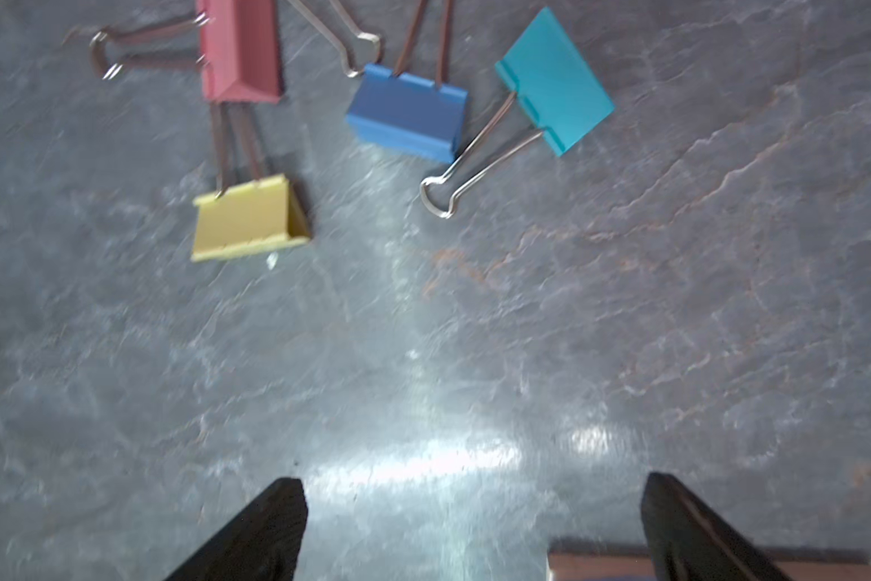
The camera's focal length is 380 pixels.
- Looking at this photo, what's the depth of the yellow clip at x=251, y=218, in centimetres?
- Estimated at 19.0 centimetres.
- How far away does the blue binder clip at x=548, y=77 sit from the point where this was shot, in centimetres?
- The camera is 17.1 centimetres from the blue binder clip at x=548, y=77.
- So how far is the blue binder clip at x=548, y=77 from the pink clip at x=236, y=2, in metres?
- About 0.145 metres, straight-line.
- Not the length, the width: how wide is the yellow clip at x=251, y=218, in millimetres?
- Just about 36 millimetres.
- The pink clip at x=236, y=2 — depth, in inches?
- 6.7 inches, roughly.
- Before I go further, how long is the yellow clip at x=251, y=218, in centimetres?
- Estimated 5.4 centimetres.
